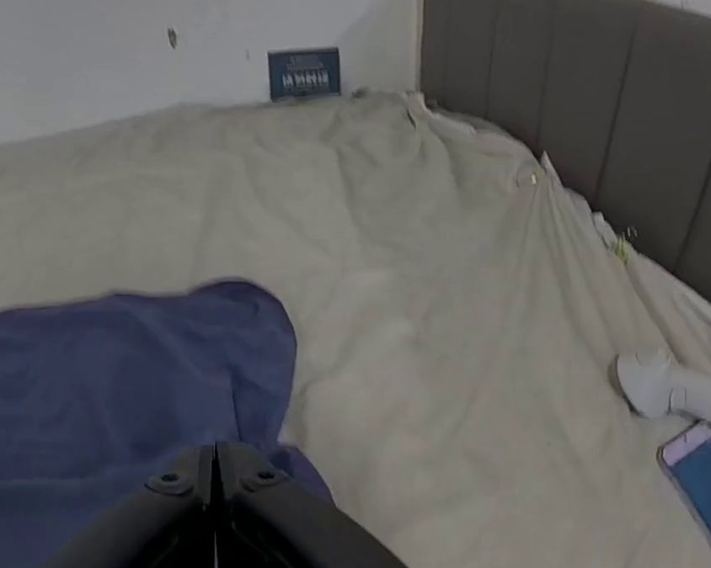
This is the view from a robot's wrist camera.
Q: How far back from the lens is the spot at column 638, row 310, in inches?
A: roughly 18.6 in
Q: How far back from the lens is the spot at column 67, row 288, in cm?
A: roughly 45.9 cm
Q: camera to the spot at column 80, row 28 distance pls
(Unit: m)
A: roughly 0.851 m
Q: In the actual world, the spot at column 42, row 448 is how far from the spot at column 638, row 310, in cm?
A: roughly 57.8 cm
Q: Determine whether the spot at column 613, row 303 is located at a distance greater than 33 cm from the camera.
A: yes
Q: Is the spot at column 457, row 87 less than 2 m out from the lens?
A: yes
